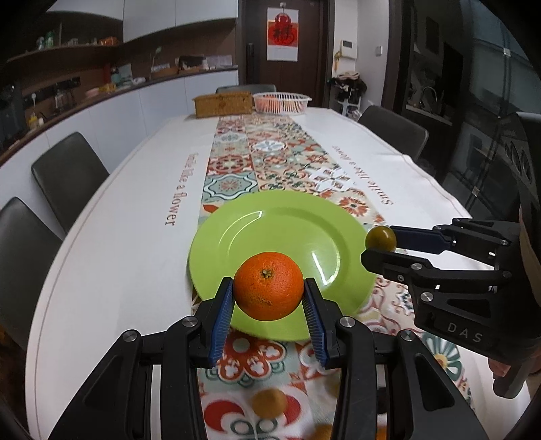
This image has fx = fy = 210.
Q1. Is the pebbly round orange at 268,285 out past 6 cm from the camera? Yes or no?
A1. Yes

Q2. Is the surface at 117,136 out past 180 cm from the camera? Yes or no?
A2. No

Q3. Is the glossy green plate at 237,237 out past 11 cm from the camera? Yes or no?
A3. Yes

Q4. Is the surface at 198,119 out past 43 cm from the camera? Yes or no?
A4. Yes

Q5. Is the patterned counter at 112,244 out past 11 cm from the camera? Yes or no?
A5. Yes

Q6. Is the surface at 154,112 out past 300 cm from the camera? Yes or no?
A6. No

